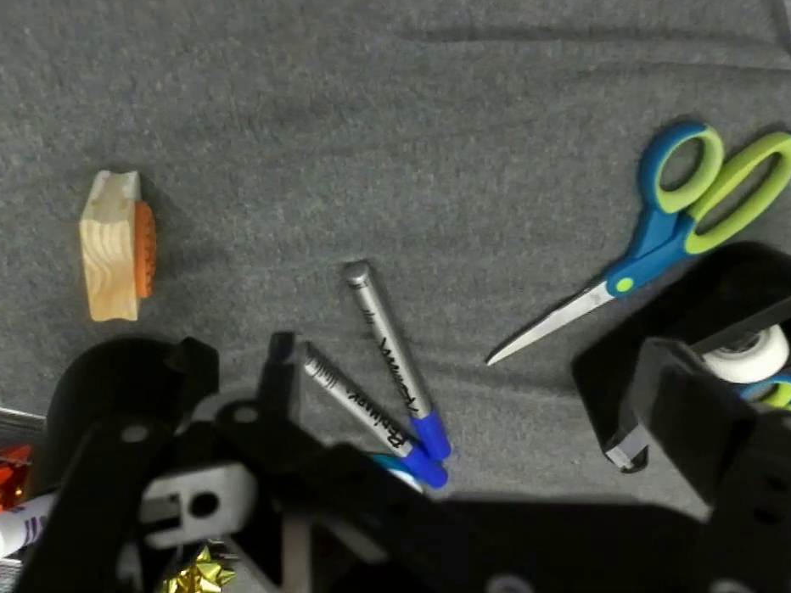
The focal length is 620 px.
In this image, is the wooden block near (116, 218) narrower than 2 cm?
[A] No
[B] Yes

[A]

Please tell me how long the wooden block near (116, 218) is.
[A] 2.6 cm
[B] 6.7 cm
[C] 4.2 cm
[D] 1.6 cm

[B]

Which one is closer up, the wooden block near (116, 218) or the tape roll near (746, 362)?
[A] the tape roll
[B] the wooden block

[B]

